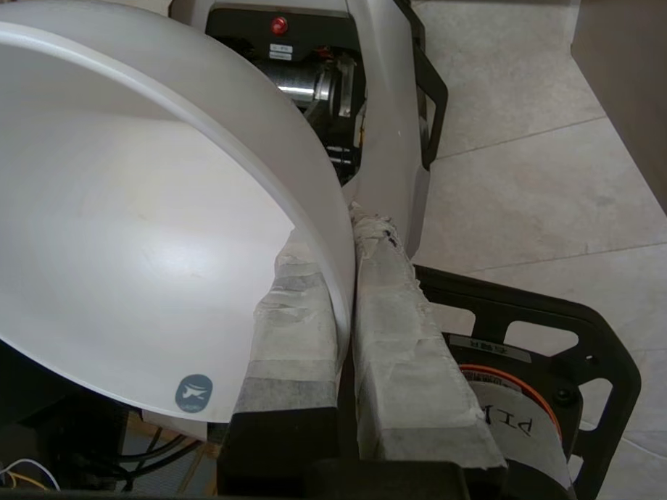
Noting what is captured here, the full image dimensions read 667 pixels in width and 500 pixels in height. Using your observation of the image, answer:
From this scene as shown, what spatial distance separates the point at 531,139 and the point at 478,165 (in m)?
0.123

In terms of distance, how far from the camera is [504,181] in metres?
1.115

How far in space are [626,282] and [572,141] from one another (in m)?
0.407

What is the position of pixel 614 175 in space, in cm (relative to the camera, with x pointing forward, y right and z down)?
(104.9, 60.7, -16.3)

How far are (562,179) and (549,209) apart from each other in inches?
3.11

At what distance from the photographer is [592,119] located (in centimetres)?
99.4

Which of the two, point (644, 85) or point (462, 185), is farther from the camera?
point (462, 185)

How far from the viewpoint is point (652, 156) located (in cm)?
46.7

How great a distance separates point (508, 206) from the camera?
114.7 centimetres

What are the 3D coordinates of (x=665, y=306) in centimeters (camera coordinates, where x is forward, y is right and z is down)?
(120.5, 82.2, 14.1)

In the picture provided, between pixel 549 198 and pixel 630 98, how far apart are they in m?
0.584

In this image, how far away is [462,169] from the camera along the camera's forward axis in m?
1.125

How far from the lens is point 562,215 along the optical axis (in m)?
1.128

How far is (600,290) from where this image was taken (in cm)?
121.8

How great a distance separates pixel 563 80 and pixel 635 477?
1.352 meters

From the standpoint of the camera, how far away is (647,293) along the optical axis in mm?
1195

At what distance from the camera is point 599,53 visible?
69.8 centimetres

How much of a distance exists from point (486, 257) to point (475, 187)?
208 millimetres

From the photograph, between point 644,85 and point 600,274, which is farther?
point 600,274

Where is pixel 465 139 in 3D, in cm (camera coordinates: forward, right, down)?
(108.3, 29.7, -25.1)
